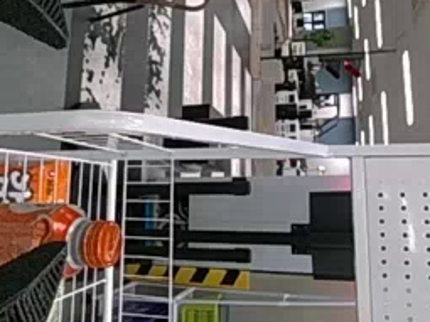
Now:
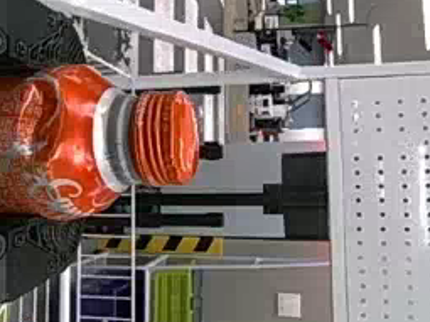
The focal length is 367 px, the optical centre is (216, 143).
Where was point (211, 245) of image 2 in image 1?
[238, 278]
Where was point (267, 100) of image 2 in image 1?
[294, 125]
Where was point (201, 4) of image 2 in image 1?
[229, 34]
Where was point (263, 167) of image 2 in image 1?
[291, 205]
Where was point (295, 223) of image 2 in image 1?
[323, 264]
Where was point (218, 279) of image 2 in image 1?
[245, 314]
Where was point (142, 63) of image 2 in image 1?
[172, 95]
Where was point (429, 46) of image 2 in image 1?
out of view
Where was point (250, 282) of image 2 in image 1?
[277, 318]
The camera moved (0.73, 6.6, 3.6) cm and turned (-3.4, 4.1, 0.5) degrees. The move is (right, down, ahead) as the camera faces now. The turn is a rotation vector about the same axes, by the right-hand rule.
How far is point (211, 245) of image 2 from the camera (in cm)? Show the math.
In image 1: (238, 278)
Lens distortion: small
With the camera's turn undone = (238, 278) rotated by (3.4, -4.1, -0.5) degrees = (213, 253)
Disparity in y = 253 - 245 = 8 px, too small to triangulate
Depth ~ 208.0 cm
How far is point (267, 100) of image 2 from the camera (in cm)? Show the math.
In image 1: (294, 125)
Lens distortion: small
With the camera's turn undone = (294, 125) rotated by (3.4, -4.1, -0.5) degrees = (267, 103)
Disparity in y = 103 - 100 = 3 px, too small to triangulate
Depth ~ 925.5 cm
